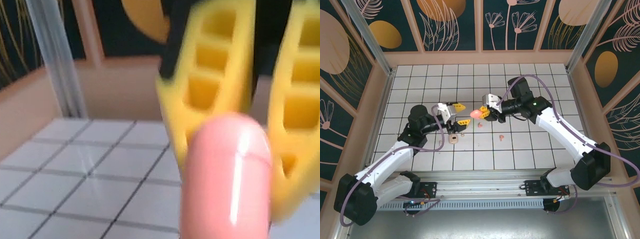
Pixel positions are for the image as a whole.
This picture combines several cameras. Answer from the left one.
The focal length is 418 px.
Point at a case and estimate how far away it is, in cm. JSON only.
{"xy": [225, 201], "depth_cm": 9.4}
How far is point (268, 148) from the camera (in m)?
0.105
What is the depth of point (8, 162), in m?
0.751
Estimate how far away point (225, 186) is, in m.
0.095
